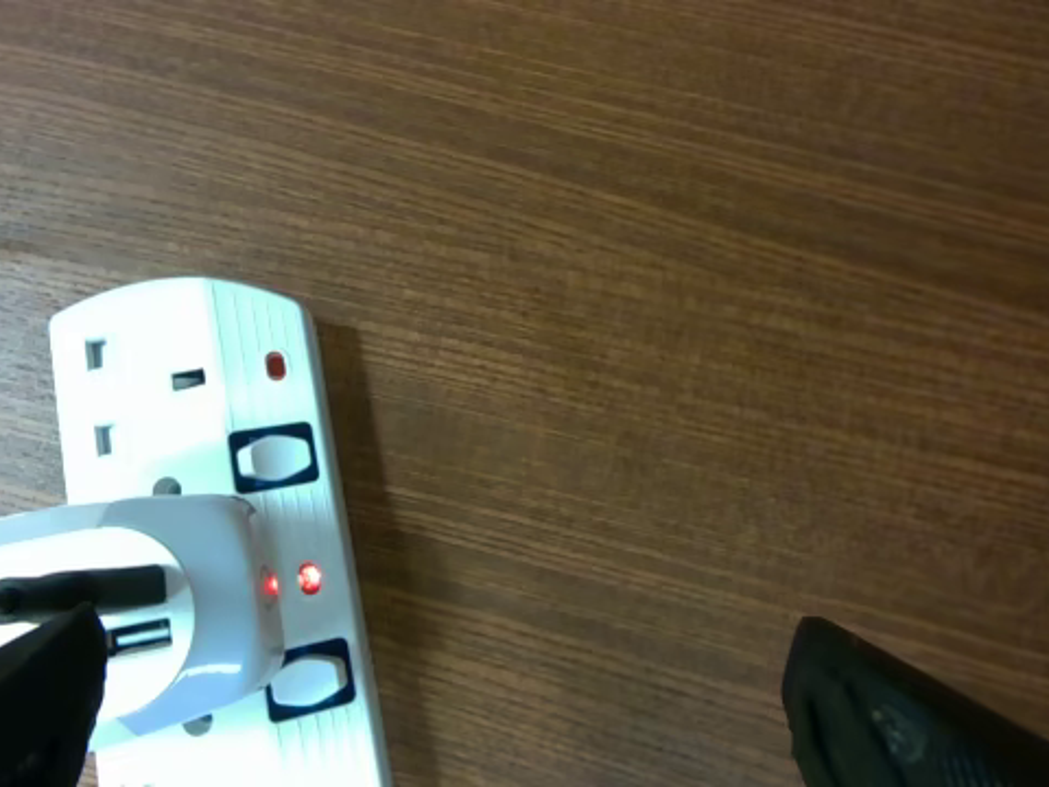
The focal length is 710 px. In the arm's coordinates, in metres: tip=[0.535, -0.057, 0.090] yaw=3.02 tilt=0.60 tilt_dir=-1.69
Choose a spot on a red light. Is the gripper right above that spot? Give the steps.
Red light: at (311, 578)
Going straight down, the gripper lands at: (448, 582)
Gap right in the picture ≈ -0.034 m
Gap up in the picture ≈ 0.003 m
Picture right, in the arm's axes = (cos(yaw), sin(yaw)) = (cos(3.02), sin(3.02)) = (-0.993, 0.121)
Picture up, in the arm's axes = (-sin(yaw), cos(yaw)) = (-0.121, -0.993)
Move = gap right × picture right + gap up × picture up = -0.034 × (-0.993, 0.121) + 0.003 × (-0.121, -0.993) = (0.033, -0.007) m
New position = tip + move = (0.535, -0.057) + (0.033, -0.007) = (0.568, -0.064) m
Distance to move = √(0.033² + (-0.007)²) = 0.034 m
Lined up (within 0.02 m)? 0.034 ≥ 0.02, so no
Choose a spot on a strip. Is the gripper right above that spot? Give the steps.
Strip: at (215, 394)
Going straight down, the gripper lands at: (448, 582)
Gap right in the picture ≈ -0.059 m
Gap up in the picture ≈ 0.047 m
Picture right, in the arm's axes = (cos(yaw), sin(yaw)) = (cos(3.02), sin(3.02)) = (-0.993, 0.121)
Picture up, in the arm's axes = (-sin(yaw), cos(yaw)) = (-0.121, -0.993)
Move = gap right × picture right + gap up × picture up = -0.059 × (-0.993, 0.121) + 0.047 × (-0.121, -0.993) = (0.053, -0.054) m
New position = tip + move = (0.535, -0.057) + (0.053, -0.054) = (0.588, -0.111) m
Distance to move = √(0.053² + (-0.054)²) = 0.076 m
Lined up (within 0.02 m)? 0.076 ≥ 0.02, so no
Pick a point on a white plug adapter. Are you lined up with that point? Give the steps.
White plug adapter: at (228, 597)
Going straight down, the gripper lands at: (448, 582)
Gap right in the picture ≈ -0.045 m
Gap up in the picture ≈ 0.002 m
Picture right, in the arm's axes = (cos(yaw), sin(yaw)) = (cos(3.02), sin(3.02)) = (-0.993, 0.121)
Picture up, in the arm's axes = (-sin(yaw), cos(yaw)) = (-0.121, -0.993)
Move = gap right × picture right + gap up × picture up = -0.045 × (-0.993, 0.121) + 0.002 × (-0.121, -0.993) = (0.044, -0.007) m
New position = tip + move = (0.535, -0.057) + (0.044, -0.007) = (0.579, -0.064) m
Distance to move = √(0.044² + (-0.007)²) = 0.045 m
Lined up (within 0.02 m)? 0.045 ≥ 0.02, so no
